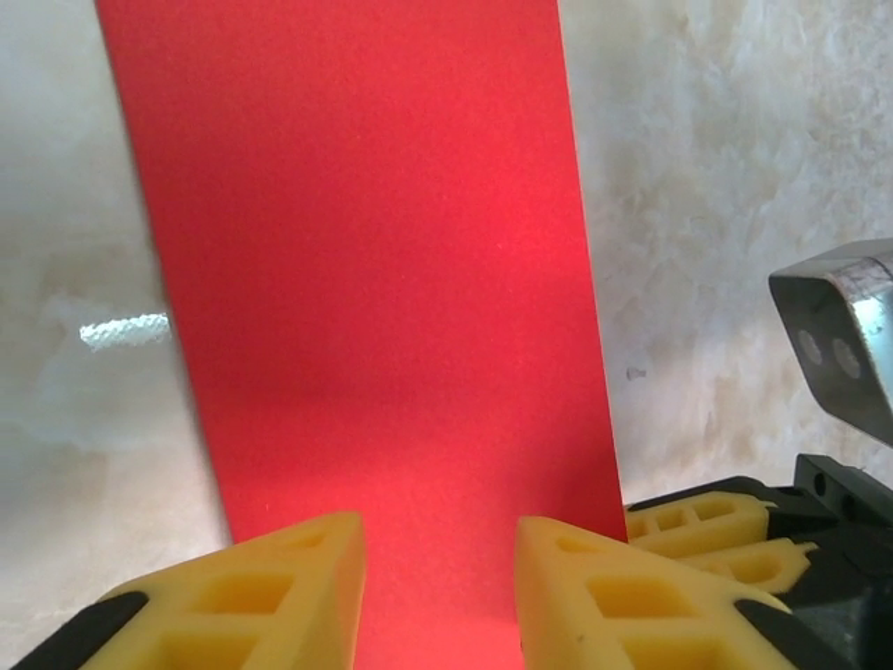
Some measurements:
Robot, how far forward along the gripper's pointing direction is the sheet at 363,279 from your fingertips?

0.046 metres from the fingertips.

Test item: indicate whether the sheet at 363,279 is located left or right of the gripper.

Left, that's it.

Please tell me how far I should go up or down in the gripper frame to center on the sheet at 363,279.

Go 0.030 metres up.

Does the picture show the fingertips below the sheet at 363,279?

Yes.

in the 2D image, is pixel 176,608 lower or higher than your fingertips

In the 2D image, pixel 176,608 appears lower than the fingertips.

